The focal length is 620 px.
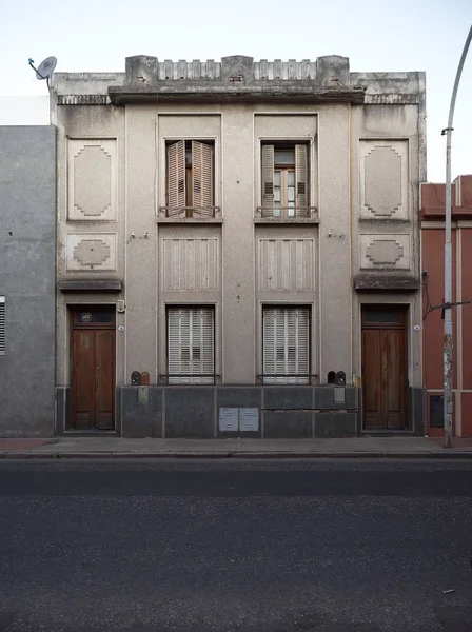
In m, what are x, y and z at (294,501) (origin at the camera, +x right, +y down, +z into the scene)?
(0.79, 2.51, 8.34)

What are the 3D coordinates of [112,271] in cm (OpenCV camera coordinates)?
(-310, -112, 1544)

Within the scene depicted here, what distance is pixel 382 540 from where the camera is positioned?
658 centimetres

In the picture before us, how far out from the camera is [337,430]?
1505 centimetres

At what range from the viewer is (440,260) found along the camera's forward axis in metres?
15.4

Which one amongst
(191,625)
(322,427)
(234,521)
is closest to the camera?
(191,625)

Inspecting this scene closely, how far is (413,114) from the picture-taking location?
1558cm

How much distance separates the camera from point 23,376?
15.3m

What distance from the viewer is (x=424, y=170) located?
611 inches

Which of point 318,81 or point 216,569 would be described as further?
point 318,81

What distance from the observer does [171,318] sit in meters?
15.6

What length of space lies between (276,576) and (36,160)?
12.9 m

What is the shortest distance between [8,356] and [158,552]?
411 inches

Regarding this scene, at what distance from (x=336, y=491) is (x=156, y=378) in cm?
719

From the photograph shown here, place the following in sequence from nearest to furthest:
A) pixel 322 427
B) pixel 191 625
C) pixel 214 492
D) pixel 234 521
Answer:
pixel 191 625, pixel 234 521, pixel 214 492, pixel 322 427

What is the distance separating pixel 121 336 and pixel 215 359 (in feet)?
7.86

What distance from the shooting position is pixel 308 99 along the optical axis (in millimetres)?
15344

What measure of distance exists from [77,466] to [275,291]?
6.48 metres

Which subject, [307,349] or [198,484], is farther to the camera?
[307,349]

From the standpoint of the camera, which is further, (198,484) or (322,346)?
(322,346)

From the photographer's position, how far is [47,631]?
448 cm

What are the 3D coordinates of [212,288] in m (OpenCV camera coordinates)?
(-0.59, -0.69, 15.35)

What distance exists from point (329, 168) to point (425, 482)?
8531 mm
